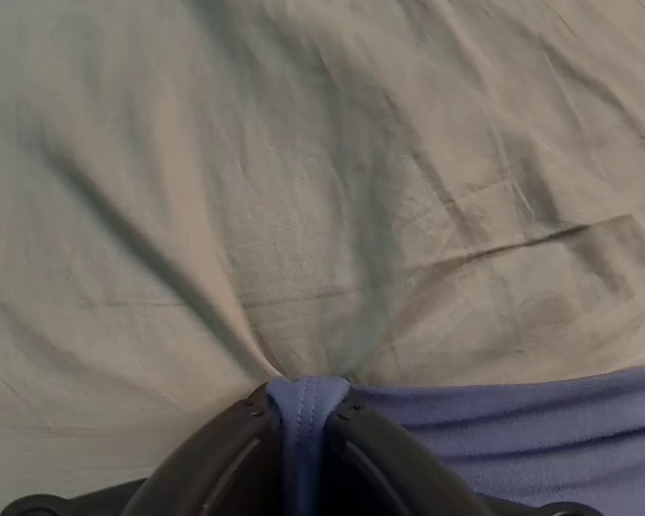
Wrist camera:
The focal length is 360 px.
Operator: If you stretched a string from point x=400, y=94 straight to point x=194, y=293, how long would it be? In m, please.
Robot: 0.096 metres
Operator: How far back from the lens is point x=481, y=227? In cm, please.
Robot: 10.7 centimetres
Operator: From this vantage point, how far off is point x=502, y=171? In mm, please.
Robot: 109 millimetres
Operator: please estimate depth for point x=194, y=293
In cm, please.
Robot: 10.1 centimetres
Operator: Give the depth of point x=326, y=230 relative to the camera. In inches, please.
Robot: 4.2 inches
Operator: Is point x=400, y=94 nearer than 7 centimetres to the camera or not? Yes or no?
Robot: No
